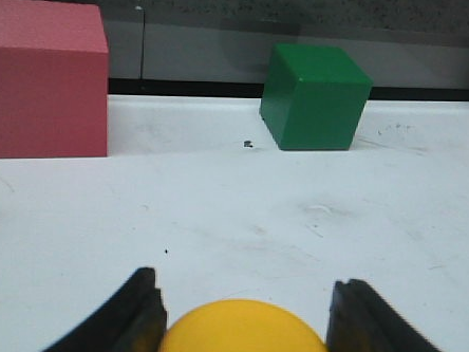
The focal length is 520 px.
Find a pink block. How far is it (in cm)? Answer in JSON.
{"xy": [38, 53], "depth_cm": 23.6}
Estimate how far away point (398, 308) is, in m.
0.234
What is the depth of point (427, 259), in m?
0.265
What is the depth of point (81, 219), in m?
0.241
